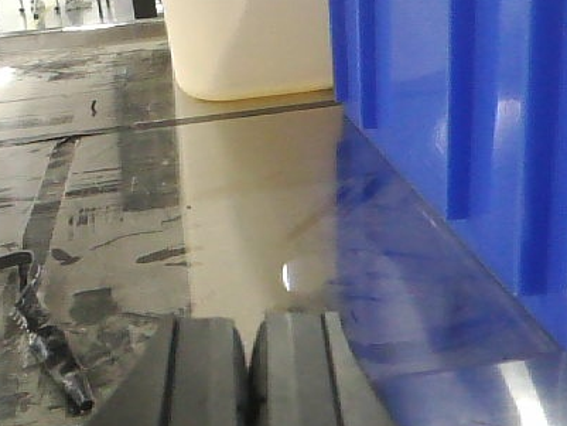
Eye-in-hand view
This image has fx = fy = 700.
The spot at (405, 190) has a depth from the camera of 38.7 cm.
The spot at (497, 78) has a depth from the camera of 25.7 cm.
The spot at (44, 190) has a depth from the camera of 41.9 cm.
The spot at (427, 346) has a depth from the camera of 26.2 cm.
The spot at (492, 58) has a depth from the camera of 25.8 cm.
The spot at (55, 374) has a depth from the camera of 25.6 cm.
